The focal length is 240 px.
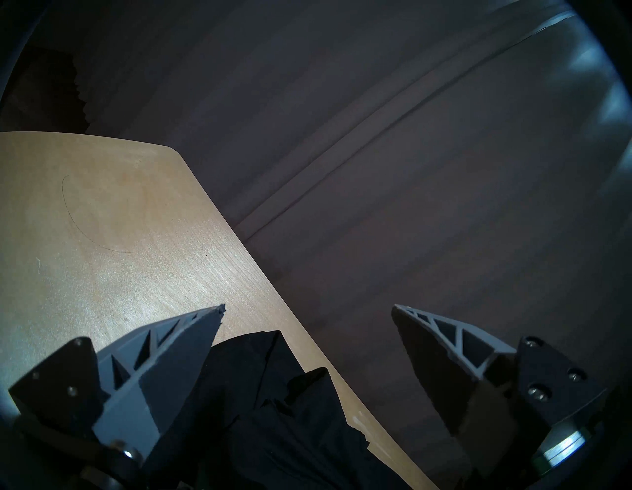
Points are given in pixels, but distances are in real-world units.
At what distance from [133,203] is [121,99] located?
3.942 feet

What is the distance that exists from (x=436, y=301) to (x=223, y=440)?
853 mm

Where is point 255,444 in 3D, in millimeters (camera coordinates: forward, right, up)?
(182, -48, -172)

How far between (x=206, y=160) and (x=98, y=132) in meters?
0.713

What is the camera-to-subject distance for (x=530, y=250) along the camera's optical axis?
28.43 inches

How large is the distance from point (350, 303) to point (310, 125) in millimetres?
665

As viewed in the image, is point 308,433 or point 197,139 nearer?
point 308,433

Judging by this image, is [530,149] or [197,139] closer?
[530,149]

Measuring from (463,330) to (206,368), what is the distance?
0.198 meters

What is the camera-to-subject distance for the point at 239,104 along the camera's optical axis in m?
0.843

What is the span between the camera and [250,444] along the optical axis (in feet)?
0.583

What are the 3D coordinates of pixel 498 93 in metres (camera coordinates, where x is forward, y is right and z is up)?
(0.660, 0.616, 0.497)

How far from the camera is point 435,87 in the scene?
702 mm

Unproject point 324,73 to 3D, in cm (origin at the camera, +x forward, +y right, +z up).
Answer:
(76.4, 4.1, 58.0)

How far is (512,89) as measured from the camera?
64.5 cm

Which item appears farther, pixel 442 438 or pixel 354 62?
pixel 442 438

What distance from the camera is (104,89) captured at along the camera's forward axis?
0.956m

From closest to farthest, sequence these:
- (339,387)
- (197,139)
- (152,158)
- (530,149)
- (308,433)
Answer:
(308,433) → (152,158) → (339,387) → (530,149) → (197,139)

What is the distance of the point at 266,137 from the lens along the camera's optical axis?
2.793 feet

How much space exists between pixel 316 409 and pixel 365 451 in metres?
0.109

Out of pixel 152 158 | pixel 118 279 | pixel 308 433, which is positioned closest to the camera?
pixel 118 279

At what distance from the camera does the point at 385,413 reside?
3.160 feet

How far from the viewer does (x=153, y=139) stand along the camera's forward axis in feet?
3.109
